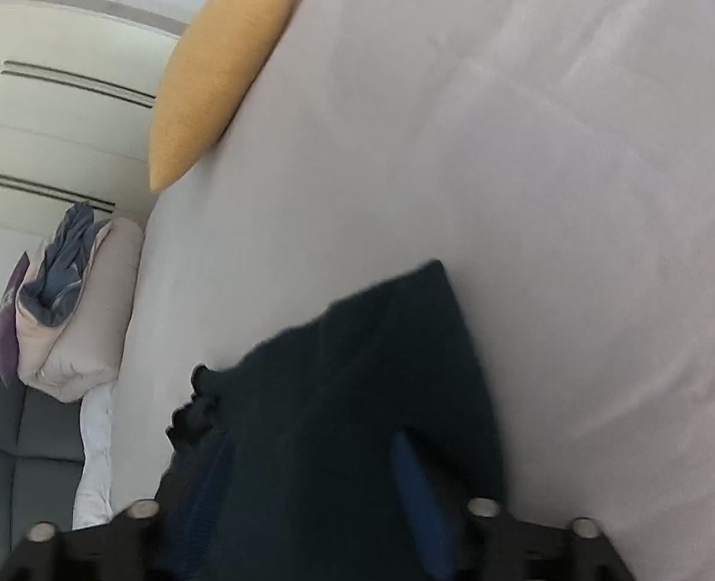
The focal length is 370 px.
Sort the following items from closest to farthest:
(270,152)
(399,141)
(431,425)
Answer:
(431,425)
(399,141)
(270,152)

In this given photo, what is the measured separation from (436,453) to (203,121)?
539mm

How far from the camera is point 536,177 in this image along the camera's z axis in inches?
4.12

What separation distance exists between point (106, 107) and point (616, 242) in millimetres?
2335

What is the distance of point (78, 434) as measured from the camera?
1.198 metres

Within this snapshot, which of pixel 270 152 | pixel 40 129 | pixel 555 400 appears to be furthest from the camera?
pixel 40 129

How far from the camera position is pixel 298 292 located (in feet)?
0.692

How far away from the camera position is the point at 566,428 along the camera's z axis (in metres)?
0.077

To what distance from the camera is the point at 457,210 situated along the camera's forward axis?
130mm

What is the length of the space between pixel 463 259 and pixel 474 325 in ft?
0.078

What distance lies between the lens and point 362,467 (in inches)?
4.87

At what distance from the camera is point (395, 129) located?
0.585 feet

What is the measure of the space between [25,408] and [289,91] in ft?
5.728

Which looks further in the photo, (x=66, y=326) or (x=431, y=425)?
(x=66, y=326)

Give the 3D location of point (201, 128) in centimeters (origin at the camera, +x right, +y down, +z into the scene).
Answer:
(-21.9, -24.8, 48.1)

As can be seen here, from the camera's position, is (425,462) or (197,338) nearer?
(425,462)

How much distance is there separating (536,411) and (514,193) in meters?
0.066

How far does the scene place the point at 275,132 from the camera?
1.099 feet

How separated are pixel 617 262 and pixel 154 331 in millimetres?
690

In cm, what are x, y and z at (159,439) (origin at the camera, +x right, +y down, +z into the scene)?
(-27.9, 20.8, 44.4)

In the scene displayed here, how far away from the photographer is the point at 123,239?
120.9 centimetres

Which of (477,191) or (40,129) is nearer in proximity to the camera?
(477,191)

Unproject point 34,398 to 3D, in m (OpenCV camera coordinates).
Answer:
(-1.441, 0.440, 1.155)
